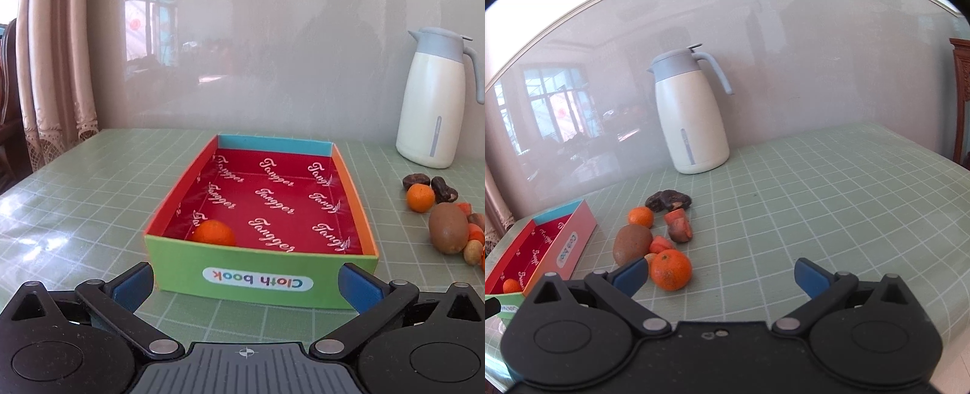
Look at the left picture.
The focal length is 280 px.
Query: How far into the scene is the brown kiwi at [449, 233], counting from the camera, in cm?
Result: 22.9 cm
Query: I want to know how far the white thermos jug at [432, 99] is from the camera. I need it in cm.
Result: 38.9 cm
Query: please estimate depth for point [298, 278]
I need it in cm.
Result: 18.3 cm
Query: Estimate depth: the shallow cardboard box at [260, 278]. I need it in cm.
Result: 18.8 cm
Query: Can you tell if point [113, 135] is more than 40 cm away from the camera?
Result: yep
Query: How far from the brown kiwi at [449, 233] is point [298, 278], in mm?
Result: 177 mm
